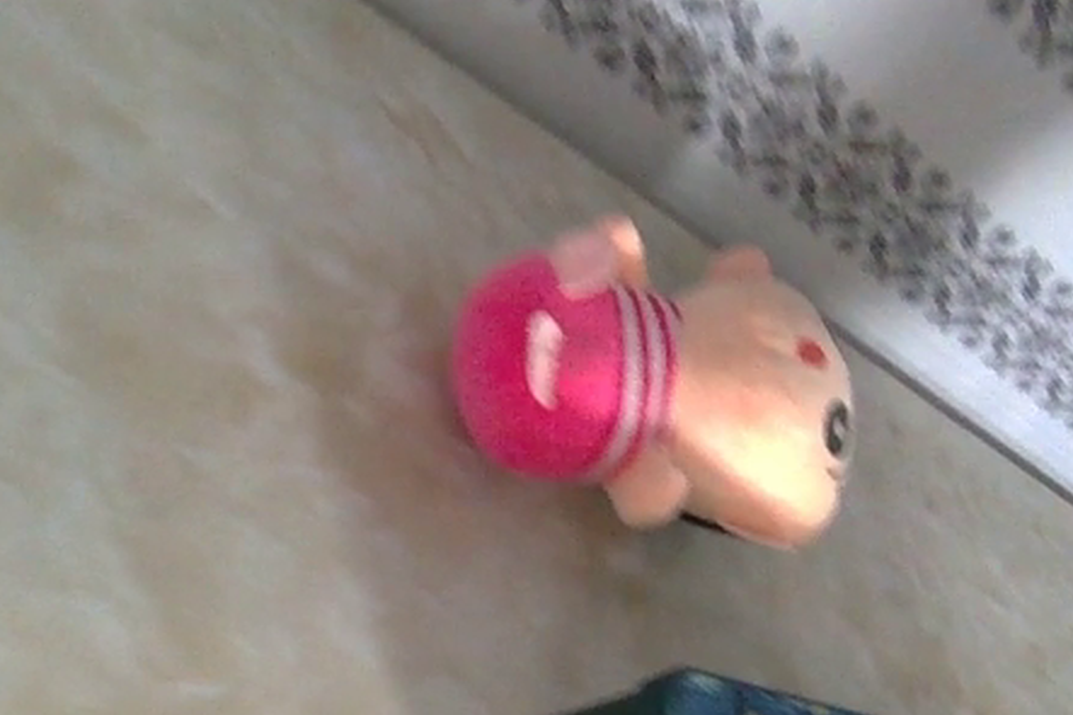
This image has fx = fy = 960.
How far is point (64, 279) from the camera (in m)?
0.311
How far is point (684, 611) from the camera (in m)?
0.415
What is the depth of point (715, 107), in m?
0.488
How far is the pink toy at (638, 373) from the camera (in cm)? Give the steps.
Physical span: about 16.3 cm
Edges: (456, 331), (850, 424)
Span in pixels = sqrt((850 - 456)^2 + (424 - 331)^2) = 405 px
Distance = focal length * physical span / span in pixels = 960 * 16.3 / 405 = 38.6 cm
